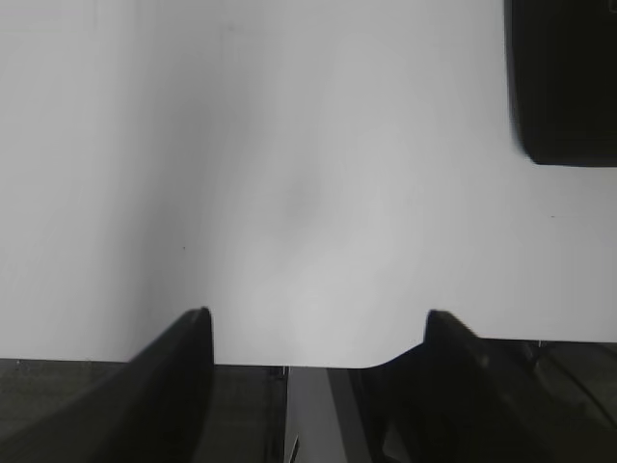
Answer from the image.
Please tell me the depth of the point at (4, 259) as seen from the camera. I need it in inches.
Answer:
12.5
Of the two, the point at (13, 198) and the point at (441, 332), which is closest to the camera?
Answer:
point at (441, 332)
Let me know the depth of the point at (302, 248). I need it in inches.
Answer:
12.4
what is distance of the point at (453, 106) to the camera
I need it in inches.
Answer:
11.9
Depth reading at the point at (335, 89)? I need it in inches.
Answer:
11.9
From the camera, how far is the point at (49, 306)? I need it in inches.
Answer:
12.6
